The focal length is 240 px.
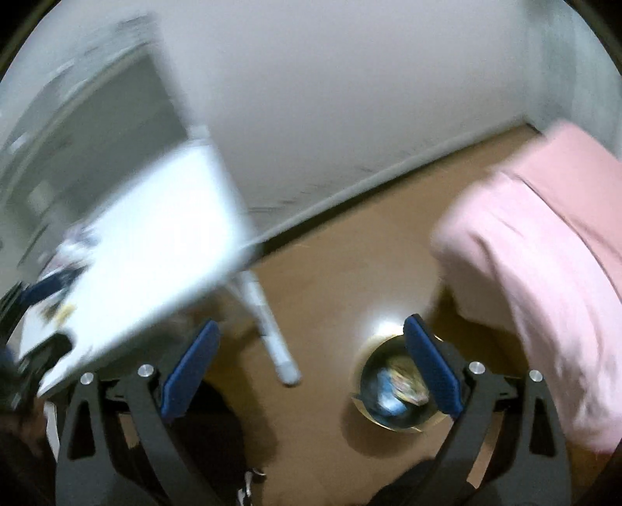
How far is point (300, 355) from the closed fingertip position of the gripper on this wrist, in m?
0.691

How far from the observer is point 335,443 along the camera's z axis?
1.812ft

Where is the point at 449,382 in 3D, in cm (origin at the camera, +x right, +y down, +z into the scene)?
(4.8, 4.5, 6.5)

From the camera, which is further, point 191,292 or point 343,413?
point 343,413

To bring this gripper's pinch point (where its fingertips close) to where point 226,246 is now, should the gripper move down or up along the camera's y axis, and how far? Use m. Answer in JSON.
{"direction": "up", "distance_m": 0.045}

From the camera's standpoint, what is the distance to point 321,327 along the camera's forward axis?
2.618ft

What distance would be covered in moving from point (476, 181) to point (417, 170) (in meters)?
0.373

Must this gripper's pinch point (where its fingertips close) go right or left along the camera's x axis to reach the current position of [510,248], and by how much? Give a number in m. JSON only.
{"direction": "right", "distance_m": 0.372}

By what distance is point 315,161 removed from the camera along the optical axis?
2.795ft

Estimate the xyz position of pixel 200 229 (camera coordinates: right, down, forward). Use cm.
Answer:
(-11.7, -2.8, 23.1)

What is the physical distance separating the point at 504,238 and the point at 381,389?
19.40 inches

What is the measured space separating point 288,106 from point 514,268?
75.1cm

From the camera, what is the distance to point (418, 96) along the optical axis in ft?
2.686

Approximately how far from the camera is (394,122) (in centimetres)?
87.3

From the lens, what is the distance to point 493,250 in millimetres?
336

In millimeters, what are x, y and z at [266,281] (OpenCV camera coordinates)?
(-186, 105, 967)

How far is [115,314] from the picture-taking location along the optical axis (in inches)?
7.39

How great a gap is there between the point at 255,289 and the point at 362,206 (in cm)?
62.5

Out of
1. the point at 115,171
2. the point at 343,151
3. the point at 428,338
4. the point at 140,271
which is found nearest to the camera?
the point at 428,338

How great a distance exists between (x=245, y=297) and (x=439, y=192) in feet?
3.424

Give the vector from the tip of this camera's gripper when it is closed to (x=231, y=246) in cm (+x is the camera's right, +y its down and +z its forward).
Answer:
(-7.2, -4.4, 7.3)

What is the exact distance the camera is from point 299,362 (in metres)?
0.737

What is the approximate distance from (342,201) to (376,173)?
0.213 m

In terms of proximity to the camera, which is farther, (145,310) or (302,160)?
(302,160)

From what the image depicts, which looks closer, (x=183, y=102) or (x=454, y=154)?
(x=183, y=102)

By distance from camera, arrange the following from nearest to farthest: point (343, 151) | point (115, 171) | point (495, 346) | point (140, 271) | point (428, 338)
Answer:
1. point (428, 338)
2. point (140, 271)
3. point (115, 171)
4. point (495, 346)
5. point (343, 151)

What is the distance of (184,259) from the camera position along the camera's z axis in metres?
0.208
